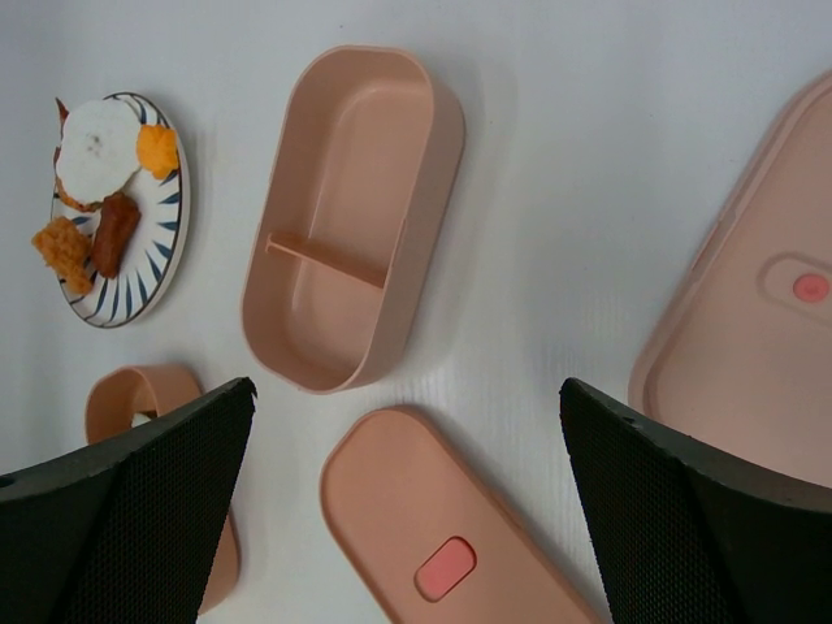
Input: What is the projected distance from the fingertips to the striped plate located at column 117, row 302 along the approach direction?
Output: Close to 215mm.
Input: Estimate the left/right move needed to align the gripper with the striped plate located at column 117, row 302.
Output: Maybe 258mm left.
